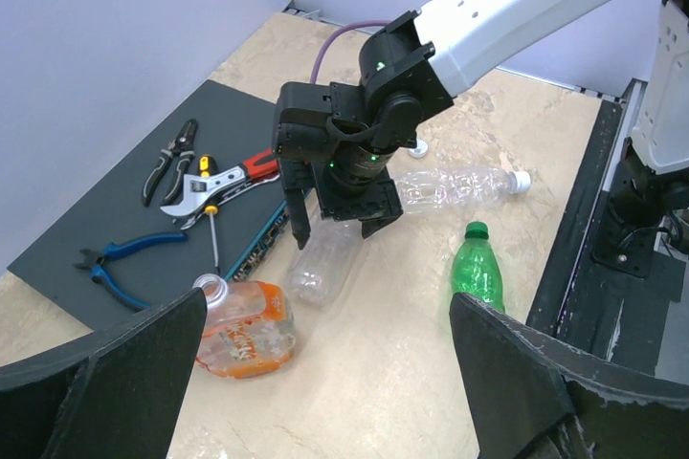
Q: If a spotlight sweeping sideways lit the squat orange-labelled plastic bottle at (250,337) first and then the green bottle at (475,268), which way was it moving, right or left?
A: Right.
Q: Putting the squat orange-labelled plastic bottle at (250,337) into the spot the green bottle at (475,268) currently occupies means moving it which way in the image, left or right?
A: Right.
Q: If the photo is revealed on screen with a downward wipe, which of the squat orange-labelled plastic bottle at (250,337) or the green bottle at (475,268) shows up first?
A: The green bottle.
